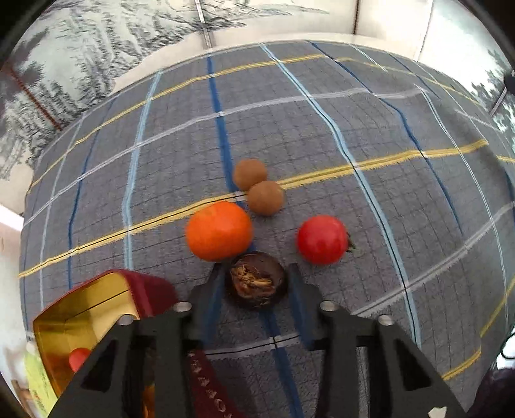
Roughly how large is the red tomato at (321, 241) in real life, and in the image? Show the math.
Actual size: about 3.2 cm
Edges: (302, 257), (343, 223)
Apparent size = sqrt((343 - 302)^2 + (257 - 223)^2) = 53 px
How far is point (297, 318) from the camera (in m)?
0.078
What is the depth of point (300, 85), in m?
0.204
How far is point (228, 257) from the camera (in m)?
0.115
